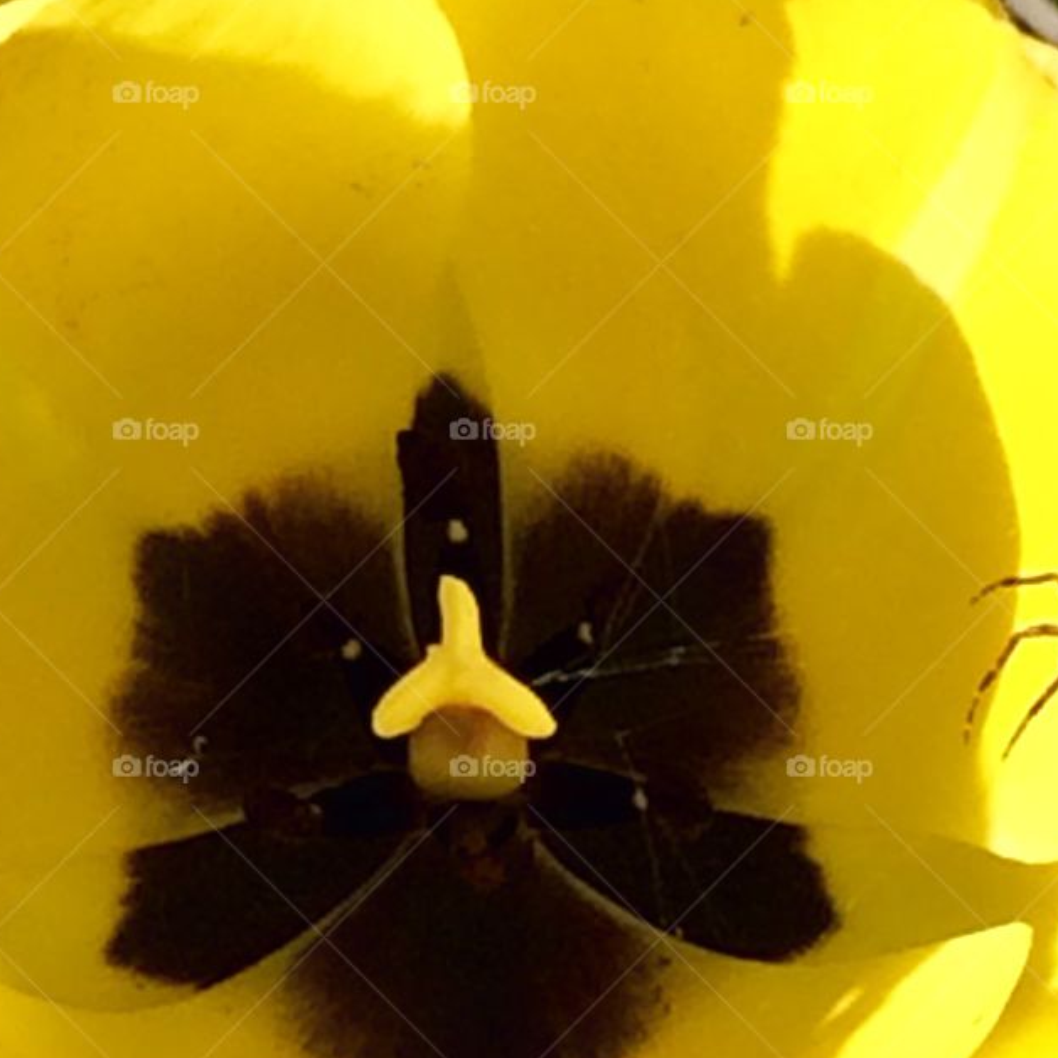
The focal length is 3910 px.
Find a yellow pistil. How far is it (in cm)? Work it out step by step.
Pixel: (462, 710)
Edges: (442, 578), (480, 799)
Size in pixels = sqrt((480 - 442)^2 + (799 - 578)^2) = 224 px
Physical size ≈ 1.2 cm
Depth = focal length * physical size / size in pixels = 3910 * 1.2 / 224 = 20.9 cm
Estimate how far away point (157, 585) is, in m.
0.212
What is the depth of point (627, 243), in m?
0.202
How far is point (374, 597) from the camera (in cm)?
22.0
